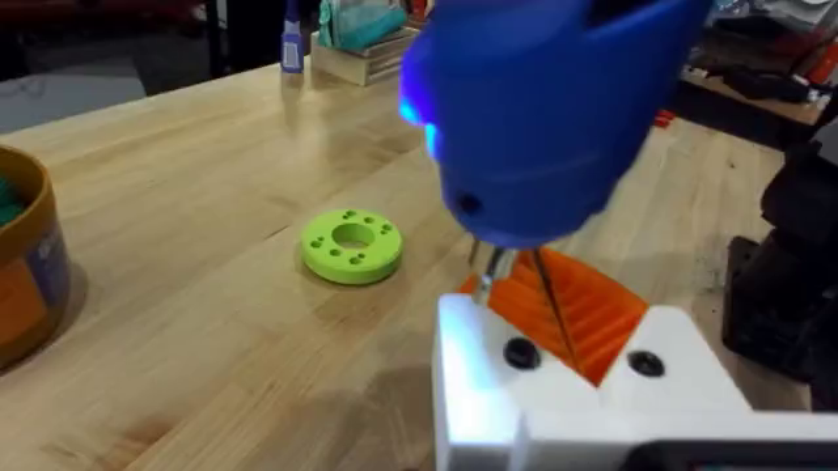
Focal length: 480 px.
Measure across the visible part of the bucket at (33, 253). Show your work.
True size ≈ 12.0 cm
Edge pixels: (34, 160), (34, 348)
Size in pixels = 348 − 160 = 188 px
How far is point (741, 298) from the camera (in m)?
0.449
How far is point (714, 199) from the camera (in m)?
0.637
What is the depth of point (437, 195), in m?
0.536
